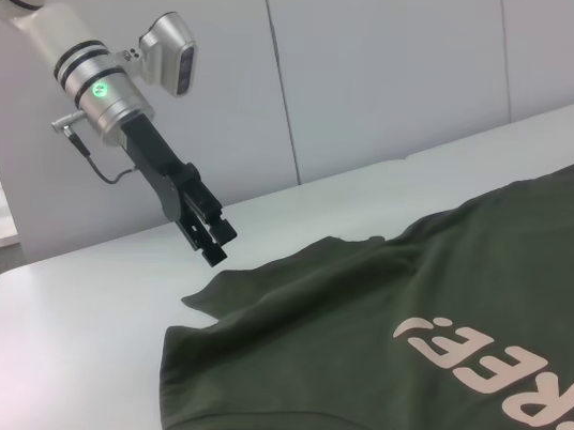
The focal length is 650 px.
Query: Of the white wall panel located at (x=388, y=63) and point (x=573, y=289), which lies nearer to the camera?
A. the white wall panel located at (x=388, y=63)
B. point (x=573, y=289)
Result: B
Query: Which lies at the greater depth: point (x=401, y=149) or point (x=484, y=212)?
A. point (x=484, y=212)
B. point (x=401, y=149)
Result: B
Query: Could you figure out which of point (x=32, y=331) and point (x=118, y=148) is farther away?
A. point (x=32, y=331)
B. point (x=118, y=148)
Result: B
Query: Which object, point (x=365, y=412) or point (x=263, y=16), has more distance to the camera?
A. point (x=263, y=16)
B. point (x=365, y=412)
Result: A
